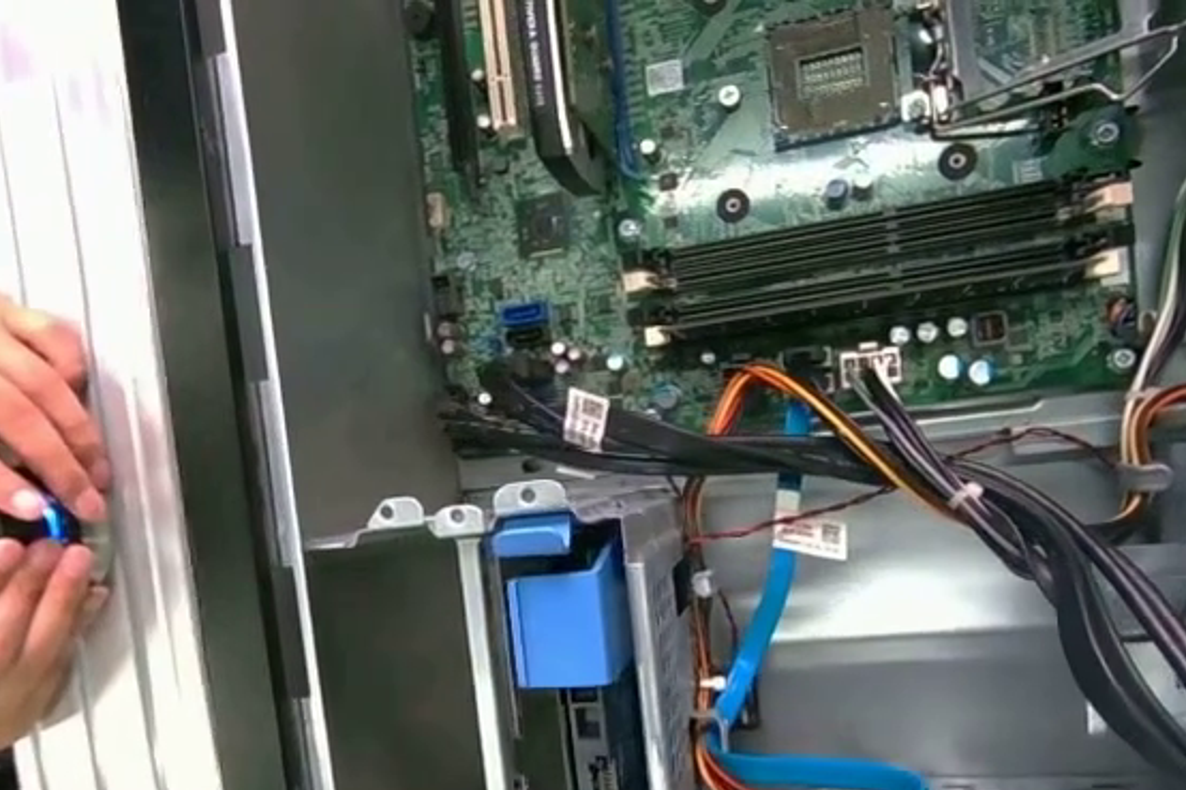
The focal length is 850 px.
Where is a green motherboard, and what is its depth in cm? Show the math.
Pixel: (683, 191)
Edge pixels: (427, 214), (1129, 214)
Apparent span = 1129 − 427 = 702 px
Physical span ≈ 24.6 cm
Distance from the camera = focal length × physical span ÷ apparent span = 850 × 24.6 ÷ 702 = 29.8 cm
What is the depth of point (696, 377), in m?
0.32
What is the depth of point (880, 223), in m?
0.29
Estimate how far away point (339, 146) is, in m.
0.26
